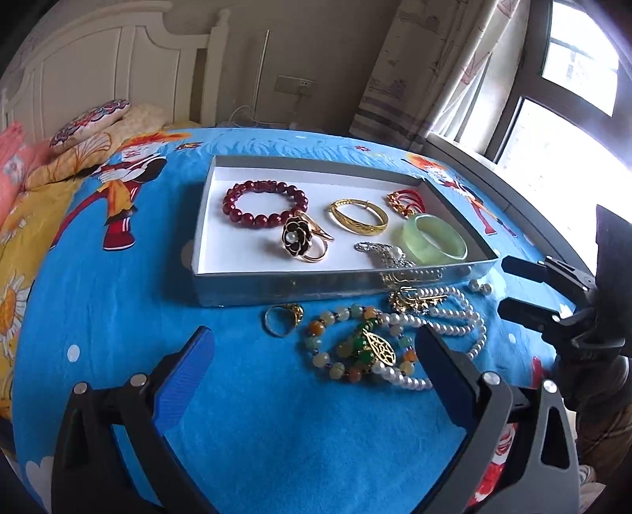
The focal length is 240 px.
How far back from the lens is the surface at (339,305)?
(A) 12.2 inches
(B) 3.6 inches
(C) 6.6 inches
C
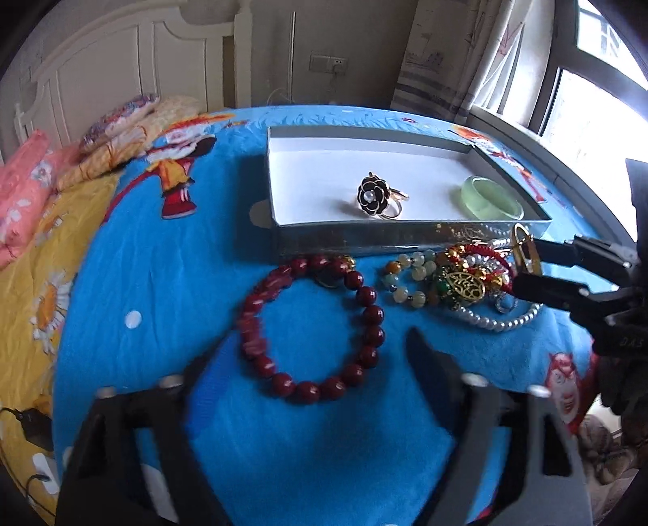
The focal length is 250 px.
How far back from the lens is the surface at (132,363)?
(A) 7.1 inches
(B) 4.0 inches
B
